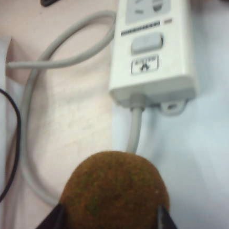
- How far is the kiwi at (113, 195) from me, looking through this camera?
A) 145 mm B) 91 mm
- B
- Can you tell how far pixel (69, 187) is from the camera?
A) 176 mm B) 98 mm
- B
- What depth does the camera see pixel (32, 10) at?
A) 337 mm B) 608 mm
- A
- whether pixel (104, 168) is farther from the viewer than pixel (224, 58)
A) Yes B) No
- B
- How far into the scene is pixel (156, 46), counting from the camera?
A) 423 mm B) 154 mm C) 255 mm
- B
